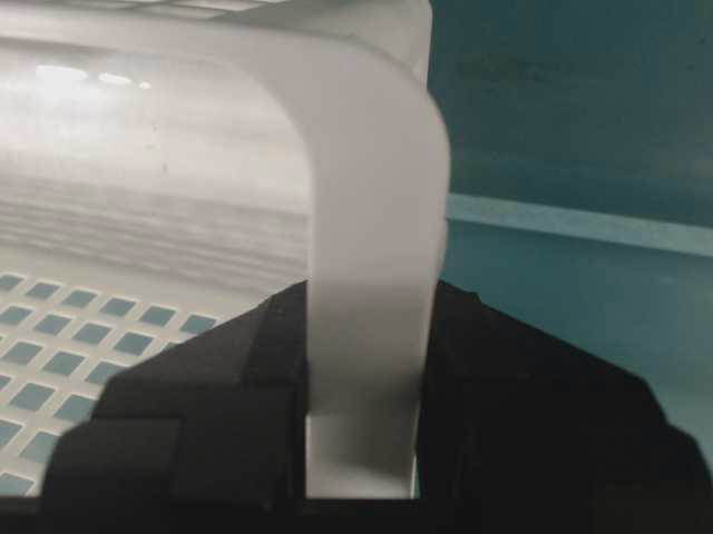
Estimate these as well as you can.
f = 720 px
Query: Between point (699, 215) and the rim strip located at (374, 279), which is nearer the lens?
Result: the rim strip located at (374, 279)
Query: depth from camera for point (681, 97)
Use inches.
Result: approx. 10.7 inches
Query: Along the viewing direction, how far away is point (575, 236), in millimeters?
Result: approx. 309 millimeters
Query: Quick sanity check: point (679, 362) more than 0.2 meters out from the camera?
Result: yes
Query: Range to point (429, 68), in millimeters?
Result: approx. 289 millimeters
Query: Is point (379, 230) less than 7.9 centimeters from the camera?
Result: no
